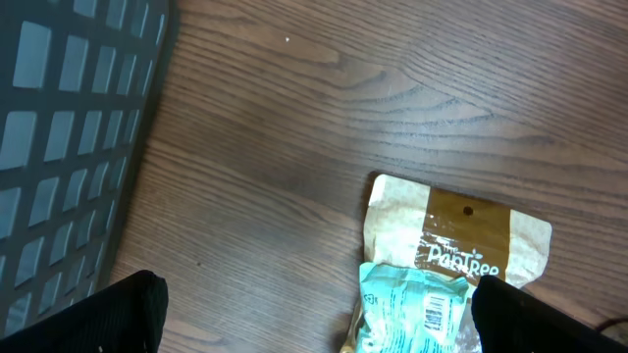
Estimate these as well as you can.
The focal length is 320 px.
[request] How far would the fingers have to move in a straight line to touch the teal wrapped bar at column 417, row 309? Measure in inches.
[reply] 6.7
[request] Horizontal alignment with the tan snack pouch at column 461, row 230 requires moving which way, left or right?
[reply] right
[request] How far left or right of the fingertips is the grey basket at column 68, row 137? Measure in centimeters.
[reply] 12.6 to the left
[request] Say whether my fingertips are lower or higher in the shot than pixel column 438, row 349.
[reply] higher
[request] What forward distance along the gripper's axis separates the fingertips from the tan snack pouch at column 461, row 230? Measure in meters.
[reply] 0.130
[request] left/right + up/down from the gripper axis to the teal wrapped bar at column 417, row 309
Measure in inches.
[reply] 3.0 to the right; 4.7 down
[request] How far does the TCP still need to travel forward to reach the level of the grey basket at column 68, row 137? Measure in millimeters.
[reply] 83
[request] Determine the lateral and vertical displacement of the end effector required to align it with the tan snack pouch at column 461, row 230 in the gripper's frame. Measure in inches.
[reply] 4.4 to the right; 2.8 down
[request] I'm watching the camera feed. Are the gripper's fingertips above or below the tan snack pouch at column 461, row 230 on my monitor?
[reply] below
